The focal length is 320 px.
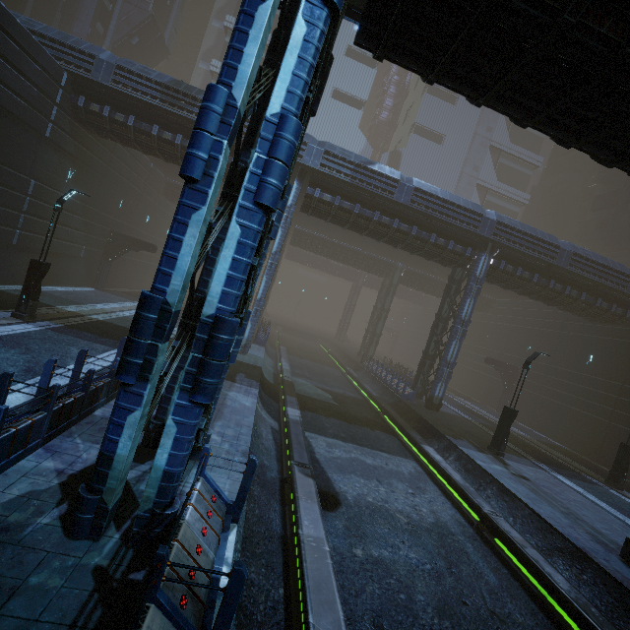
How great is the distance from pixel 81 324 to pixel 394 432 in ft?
54.9

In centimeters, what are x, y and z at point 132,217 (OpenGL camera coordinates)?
(-1650, 885, -2847)

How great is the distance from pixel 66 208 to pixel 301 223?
19568 mm

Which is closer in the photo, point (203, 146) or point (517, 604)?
point (203, 146)

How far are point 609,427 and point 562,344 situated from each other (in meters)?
7.92

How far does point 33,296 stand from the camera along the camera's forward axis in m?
12.8

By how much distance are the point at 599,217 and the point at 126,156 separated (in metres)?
55.5

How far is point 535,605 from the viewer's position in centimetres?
784

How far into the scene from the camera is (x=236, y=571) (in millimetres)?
3420

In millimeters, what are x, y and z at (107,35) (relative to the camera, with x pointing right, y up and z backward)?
(-22982, 30952, -34938)

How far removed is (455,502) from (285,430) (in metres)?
6.81

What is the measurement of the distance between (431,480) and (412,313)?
47445 mm

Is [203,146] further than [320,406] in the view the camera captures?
No

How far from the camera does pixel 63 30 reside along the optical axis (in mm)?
31938

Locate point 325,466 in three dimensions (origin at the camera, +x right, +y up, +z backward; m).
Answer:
(0.37, -5.45, -11.37)

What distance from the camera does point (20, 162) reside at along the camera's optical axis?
1598 cm

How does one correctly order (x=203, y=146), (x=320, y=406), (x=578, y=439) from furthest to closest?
(x=578, y=439)
(x=320, y=406)
(x=203, y=146)

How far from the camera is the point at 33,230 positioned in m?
17.9

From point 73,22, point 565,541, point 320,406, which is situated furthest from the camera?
point 73,22

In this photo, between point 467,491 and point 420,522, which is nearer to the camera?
point 420,522

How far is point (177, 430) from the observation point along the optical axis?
15.1ft

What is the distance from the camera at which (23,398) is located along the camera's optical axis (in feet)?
24.6

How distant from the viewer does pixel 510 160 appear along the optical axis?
158 ft
